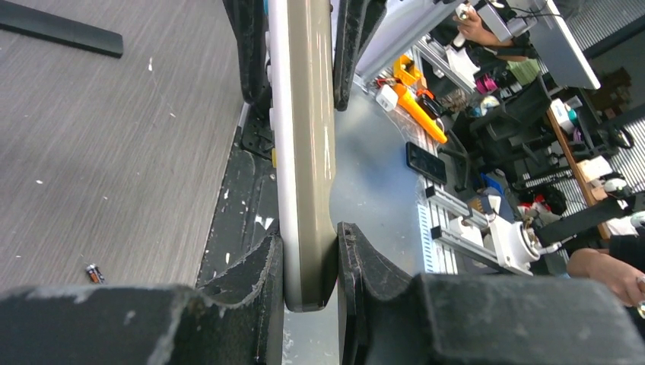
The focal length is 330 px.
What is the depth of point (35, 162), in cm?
35.4
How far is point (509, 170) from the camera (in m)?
3.258
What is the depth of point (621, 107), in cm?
347.8
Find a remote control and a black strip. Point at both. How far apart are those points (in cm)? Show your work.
Remote control: pixel (304, 137), depth ≈ 11.0 cm
Black strip: pixel (61, 30), depth ≈ 42.1 cm
Difference across the image ≈ 37.9 cm
Depth difference = 42.1 - 11.0 = 31.1 cm
Distance = sqrt(difference across the image^2 + depth difference^2) = sqrt(37.9^2 + 31.1^2) = 49.0 cm
